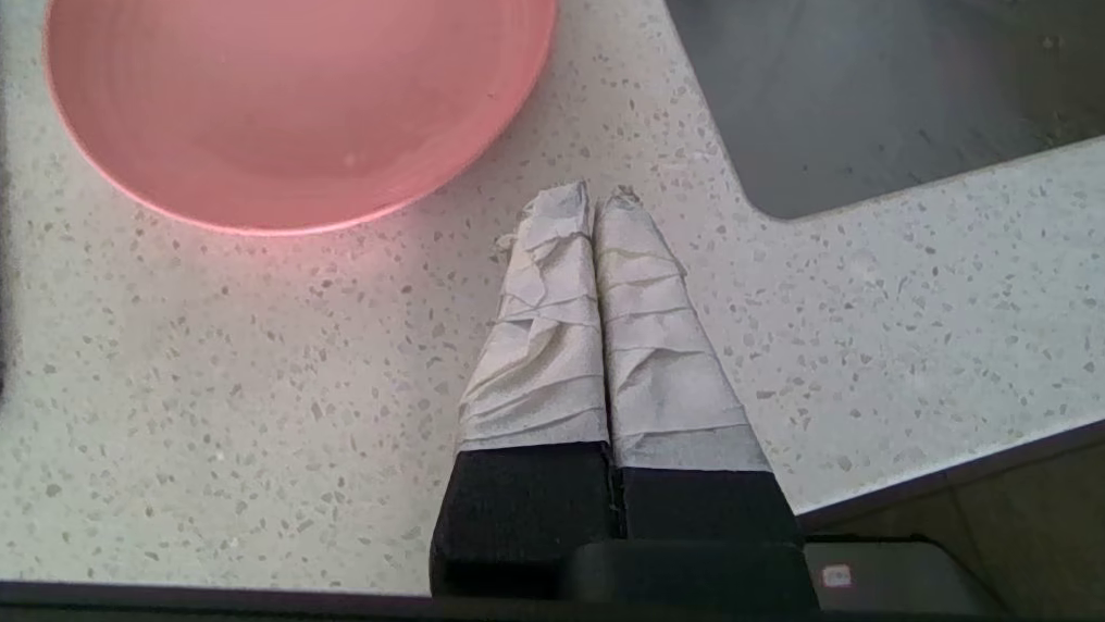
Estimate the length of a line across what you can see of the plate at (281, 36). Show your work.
Actual size: about 18.9 cm
Endpoints: (46, 36), (551, 36)
Apparent size = 551 - 46 = 505 px
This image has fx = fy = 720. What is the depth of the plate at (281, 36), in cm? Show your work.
Depth = focal length * actual size / apparent size = 720 * 18.9 / 505 = 26.9 cm
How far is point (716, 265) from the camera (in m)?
0.264
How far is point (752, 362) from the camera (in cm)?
25.2
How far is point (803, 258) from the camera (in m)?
0.264
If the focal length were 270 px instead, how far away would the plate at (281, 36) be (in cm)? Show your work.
Depth = focal length * actual size / apparent size = 270 * 18.9 / 505 = 10.1 cm
